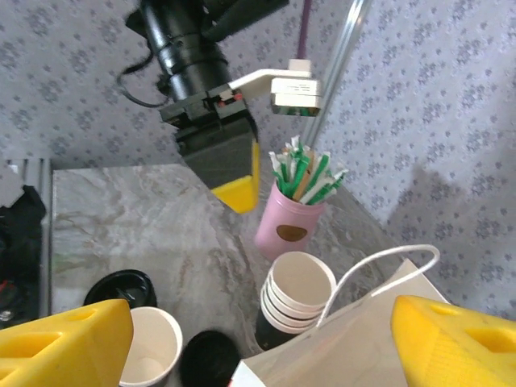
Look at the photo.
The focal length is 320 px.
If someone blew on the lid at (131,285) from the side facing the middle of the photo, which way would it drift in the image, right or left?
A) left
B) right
A)
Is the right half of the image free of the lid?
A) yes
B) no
A)
